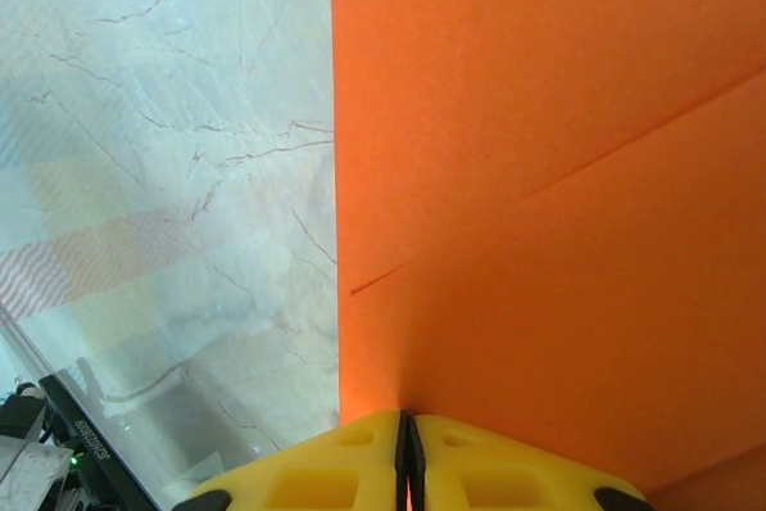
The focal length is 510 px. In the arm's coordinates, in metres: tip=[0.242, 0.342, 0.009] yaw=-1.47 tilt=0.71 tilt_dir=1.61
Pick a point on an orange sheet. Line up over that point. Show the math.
Orange sheet: at (580, 215)
Spot straight below the gripper: (413, 435)
Error right in the picture: about 0.026 m
Error up in the picture: about 0.050 m
Picture right, in the arm's axes = (cos(yaw), sin(yaw)) = (cos(-1.47), sin(-1.47)) = (0.101, -0.995)
Picture up, in the arm's axes = (-sin(yaw), cos(yaw)) = (0.995, 0.101)
Move = error right * picture right + error up * picture up = 0.026 * (0.101, -0.995) + 0.050 * (0.995, 0.101) = (0.052, -0.021) m
Target = tip + move = (0.242, 0.342) + (0.052, -0.021) = (0.294, 0.321) m
Length of the move = sqrt(0.052^2 + (-0.021)^2) = 0.056 m
Lined up before moving (within 0.02 m)? 0.056 >= 0.02, so no
